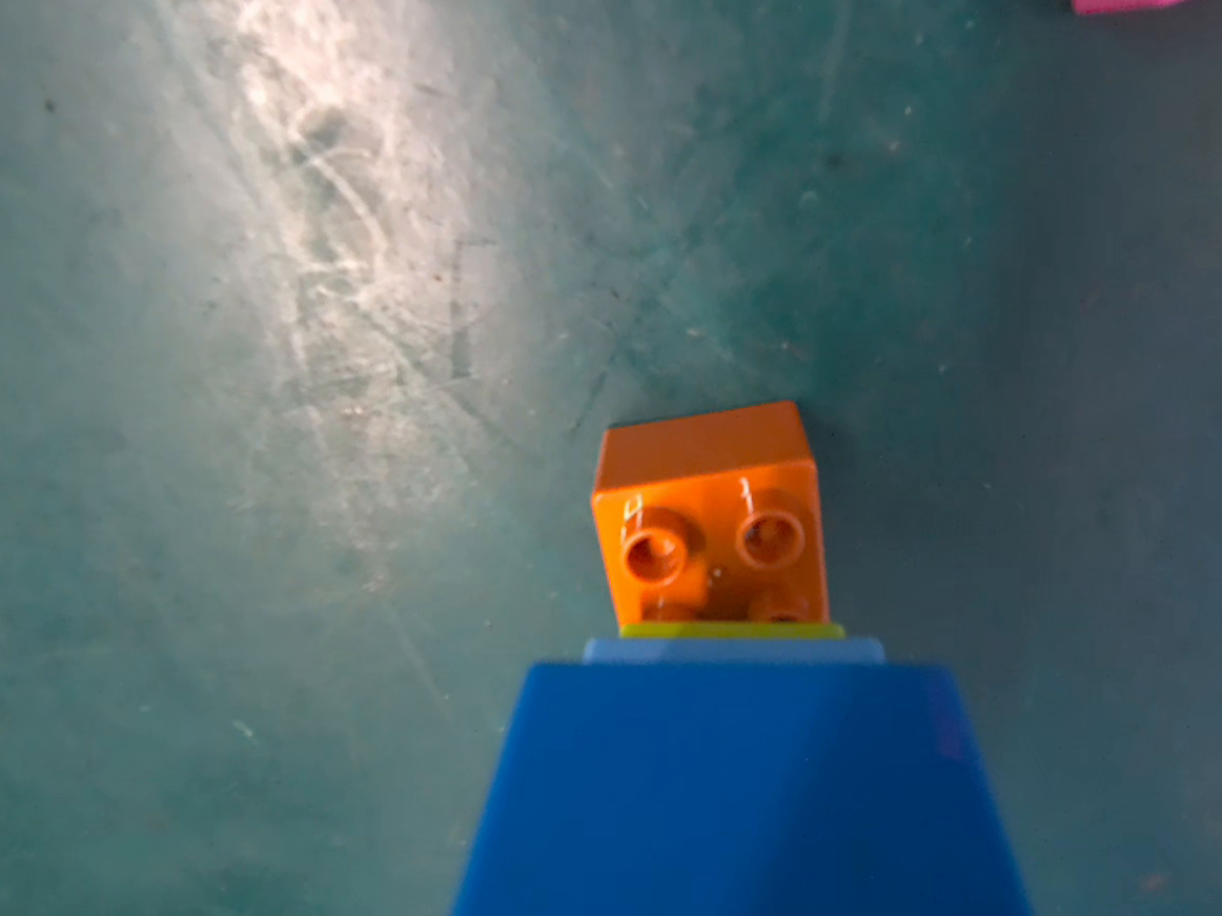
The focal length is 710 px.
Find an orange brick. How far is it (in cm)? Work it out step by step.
Location: (708, 510)
Endpoints: (597, 529), (819, 511)
Size in the image = √((819 - 597)² + (529 - 511)²) = 223 px
Actual size ≈ 3.2 cm
Depth = focal length · actual size / size in the image = 710 · 3.2 / 223 = 10.2 cm
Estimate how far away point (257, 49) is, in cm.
9.1
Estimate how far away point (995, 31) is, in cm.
9.7
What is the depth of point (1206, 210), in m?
0.108
